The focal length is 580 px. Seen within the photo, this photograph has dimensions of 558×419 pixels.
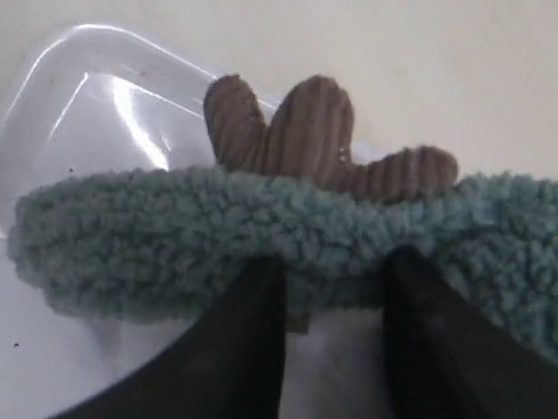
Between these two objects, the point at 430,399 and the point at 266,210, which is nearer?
the point at 430,399

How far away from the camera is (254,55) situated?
25.4cm

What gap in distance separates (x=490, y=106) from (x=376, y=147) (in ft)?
0.22

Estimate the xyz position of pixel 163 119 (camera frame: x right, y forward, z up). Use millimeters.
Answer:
(-48, 245, 38)

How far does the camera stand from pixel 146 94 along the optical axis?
0.24 metres

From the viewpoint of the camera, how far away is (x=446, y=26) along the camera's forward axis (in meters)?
0.28

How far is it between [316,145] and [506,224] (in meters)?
0.04

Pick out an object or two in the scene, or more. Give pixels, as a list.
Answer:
- scarf [148,240]

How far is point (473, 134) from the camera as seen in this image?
281mm

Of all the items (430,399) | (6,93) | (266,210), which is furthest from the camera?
(6,93)

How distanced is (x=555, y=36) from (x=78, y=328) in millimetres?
264

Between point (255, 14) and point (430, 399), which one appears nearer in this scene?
point (430, 399)

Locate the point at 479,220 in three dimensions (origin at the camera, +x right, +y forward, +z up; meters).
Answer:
(0.041, 0.118, -0.002)

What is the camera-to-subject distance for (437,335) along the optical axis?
82 mm

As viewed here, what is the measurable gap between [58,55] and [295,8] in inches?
4.00

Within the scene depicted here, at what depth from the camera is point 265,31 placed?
0.26m

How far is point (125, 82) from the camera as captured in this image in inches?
9.50

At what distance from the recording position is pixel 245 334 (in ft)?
0.28
